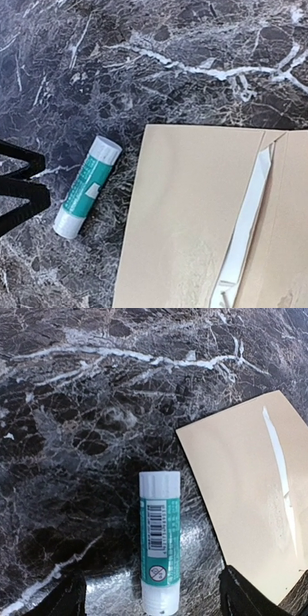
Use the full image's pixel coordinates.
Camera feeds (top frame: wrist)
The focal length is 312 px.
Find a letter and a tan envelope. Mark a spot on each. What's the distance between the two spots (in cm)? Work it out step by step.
Letter: pixel (245, 232), depth: about 18.0 cm
Tan envelope: pixel (187, 259), depth: about 20.0 cm
Gap across the image: about 4.0 cm
Depth gap = 20.0 - 18.0 = 2.0 cm
Total distance = sqrt(gap across the image^2 + depth gap^2) = sqrt(4.0^2 + 2.0^2) = 4.5 cm
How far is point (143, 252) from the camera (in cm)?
22.1
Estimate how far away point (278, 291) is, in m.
0.165
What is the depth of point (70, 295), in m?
0.263
